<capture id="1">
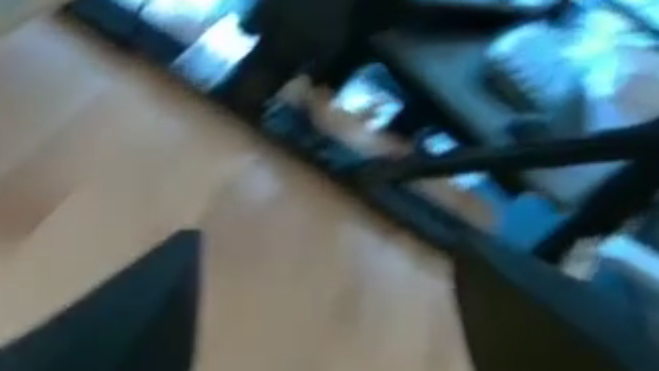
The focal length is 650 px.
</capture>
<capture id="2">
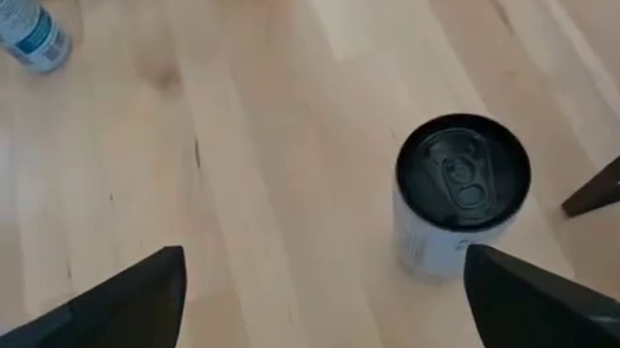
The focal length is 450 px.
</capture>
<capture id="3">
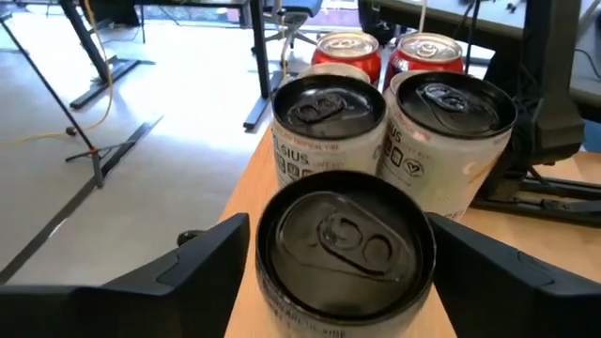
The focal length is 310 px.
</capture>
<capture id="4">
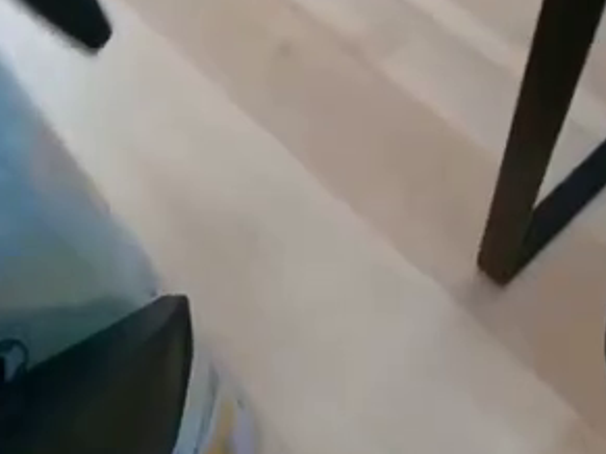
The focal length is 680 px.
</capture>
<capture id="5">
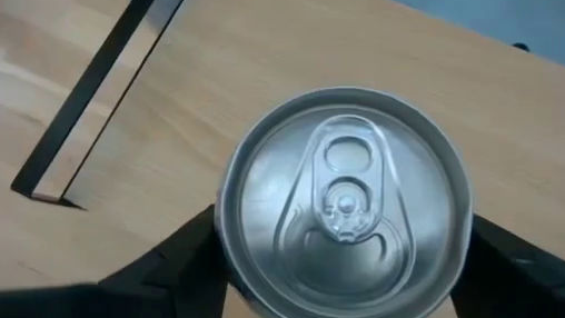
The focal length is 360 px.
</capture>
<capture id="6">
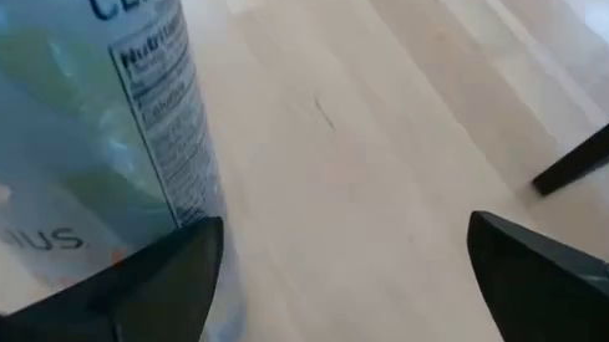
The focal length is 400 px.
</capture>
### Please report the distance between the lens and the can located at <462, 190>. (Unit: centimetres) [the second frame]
19.2

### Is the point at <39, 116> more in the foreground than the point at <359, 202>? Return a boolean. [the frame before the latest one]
False

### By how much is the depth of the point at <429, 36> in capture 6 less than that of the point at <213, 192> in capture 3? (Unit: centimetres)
134.2

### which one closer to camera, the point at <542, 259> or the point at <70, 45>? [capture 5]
point at <542, 259>

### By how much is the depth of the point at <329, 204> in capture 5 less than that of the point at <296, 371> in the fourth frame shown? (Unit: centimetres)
12.6

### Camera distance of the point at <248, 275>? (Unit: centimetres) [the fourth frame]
22.4

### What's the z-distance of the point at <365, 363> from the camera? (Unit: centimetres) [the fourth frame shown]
20.6

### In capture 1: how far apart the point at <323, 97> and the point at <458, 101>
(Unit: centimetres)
20.1

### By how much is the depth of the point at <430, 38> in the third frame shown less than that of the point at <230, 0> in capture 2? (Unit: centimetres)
18.5

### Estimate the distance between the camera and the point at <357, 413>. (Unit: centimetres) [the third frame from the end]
19.9

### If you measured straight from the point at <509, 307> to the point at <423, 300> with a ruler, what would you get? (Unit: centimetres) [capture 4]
2.6

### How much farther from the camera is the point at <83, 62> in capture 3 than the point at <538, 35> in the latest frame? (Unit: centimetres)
237.1

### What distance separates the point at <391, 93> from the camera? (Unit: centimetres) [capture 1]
93.9

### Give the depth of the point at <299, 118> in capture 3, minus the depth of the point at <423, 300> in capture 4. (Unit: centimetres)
-7.3

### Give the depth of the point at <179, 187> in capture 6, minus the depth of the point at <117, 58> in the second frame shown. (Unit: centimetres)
-35.8

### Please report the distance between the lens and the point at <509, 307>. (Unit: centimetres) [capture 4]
20.8

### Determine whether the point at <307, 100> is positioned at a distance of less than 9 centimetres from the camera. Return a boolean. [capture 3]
False

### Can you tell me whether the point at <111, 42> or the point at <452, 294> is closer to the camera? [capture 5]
point at <452, 294>

